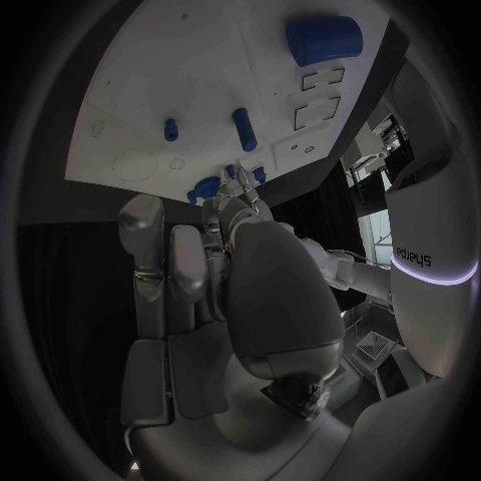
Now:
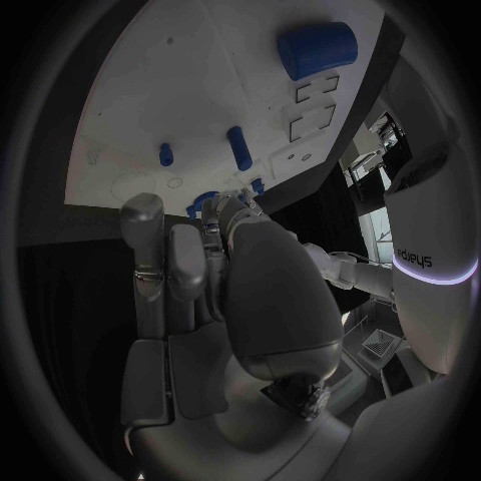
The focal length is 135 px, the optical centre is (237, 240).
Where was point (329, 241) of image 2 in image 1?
[328, 240]
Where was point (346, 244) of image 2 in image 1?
[344, 244]
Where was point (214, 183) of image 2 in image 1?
[217, 168]
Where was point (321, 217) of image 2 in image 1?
[320, 215]
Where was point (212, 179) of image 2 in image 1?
[215, 164]
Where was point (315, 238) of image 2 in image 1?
[313, 235]
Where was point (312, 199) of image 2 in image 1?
[312, 197]
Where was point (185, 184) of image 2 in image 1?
[188, 167]
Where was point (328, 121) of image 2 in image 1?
[332, 113]
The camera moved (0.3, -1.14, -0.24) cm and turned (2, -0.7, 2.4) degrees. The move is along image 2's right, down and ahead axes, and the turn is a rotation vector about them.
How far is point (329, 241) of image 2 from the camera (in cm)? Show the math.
Match in image 1: (328, 240)
Lens distortion: too large to triangulate
Estimated depth: about 144.9 cm
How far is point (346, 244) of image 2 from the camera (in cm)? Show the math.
Match in image 1: (344, 244)
Lens distortion: too large to triangulate
Estimated depth: about 131.2 cm
